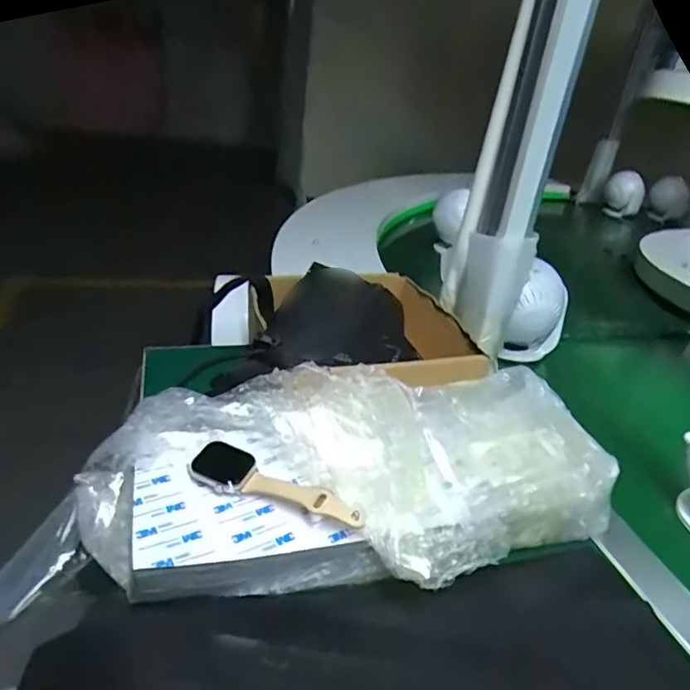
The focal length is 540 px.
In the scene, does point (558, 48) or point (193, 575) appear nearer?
point (193, 575)

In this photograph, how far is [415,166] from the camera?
4.644 ft

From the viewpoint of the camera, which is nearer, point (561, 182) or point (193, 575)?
point (193, 575)

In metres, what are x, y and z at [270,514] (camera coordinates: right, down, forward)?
(-0.051, 0.116, 0.369)

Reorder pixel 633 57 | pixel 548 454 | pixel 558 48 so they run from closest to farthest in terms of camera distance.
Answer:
1. pixel 548 454
2. pixel 558 48
3. pixel 633 57

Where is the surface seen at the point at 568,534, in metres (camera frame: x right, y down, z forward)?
(0.171, 0.145, 0.412)

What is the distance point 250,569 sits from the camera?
1.124 feet

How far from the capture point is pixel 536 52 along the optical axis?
19.34 inches

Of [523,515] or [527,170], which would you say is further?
[527,170]

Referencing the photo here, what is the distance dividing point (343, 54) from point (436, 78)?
1.231 feet

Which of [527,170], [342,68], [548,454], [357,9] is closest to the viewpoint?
[548,454]

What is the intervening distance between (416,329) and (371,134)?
65.4 cm

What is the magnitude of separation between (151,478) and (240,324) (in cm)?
32.4

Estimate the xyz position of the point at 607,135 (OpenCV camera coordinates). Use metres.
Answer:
(0.855, -0.682, 1.756)

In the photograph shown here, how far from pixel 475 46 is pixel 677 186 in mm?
949

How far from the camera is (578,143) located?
1721 mm

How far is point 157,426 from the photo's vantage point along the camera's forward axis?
413mm

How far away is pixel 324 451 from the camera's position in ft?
1.325

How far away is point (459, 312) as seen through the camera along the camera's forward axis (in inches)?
24.47

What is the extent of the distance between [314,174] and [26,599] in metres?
1.035

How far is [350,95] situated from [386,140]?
0.276 meters

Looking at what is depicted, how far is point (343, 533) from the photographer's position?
0.361 m

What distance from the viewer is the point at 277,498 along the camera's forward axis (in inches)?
14.75
